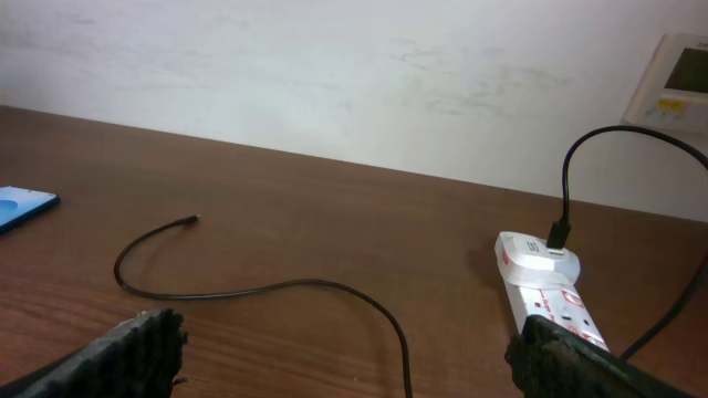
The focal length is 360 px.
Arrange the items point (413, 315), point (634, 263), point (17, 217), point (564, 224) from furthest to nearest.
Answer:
point (634, 263) → point (17, 217) → point (564, 224) → point (413, 315)

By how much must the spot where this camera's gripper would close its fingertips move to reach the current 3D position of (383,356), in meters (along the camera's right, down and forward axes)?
(0.026, 0.094, 0.195)

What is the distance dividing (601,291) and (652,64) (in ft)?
1.093

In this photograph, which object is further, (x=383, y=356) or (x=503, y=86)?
(x=503, y=86)

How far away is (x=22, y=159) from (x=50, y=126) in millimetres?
149

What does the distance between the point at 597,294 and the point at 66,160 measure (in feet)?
2.352

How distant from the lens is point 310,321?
0.313 m

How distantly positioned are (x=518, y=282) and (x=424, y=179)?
286mm

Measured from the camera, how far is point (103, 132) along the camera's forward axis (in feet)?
2.049

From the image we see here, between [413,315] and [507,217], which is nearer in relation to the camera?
[413,315]

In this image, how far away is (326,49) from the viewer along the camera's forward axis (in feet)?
1.805

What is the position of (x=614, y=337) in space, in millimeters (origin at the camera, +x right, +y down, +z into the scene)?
(250, 133, 337)

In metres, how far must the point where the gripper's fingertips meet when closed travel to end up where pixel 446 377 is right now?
0.227

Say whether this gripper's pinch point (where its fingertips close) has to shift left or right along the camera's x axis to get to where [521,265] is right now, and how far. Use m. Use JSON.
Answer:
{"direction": "right", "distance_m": 0.161}

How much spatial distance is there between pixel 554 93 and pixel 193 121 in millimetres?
597

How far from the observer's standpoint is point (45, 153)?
0.534 m

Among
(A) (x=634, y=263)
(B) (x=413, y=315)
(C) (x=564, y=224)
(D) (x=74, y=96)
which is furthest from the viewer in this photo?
(D) (x=74, y=96)

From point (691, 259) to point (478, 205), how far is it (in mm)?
281

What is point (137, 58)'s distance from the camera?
1.977 feet

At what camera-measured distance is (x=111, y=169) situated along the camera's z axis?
1.681 feet

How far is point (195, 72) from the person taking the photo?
0.599 m

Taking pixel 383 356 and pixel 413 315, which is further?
pixel 413 315

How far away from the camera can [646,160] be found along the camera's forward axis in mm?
557

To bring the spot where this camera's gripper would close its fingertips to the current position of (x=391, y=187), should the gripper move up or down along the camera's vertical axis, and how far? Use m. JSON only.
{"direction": "up", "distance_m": 0.051}

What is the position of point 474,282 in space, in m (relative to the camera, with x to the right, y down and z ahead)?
(0.132, 0.091, 0.383)

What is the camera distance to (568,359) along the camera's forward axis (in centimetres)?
7.3

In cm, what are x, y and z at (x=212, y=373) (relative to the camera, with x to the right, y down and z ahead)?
(-10.1, 12.8, 26.1)
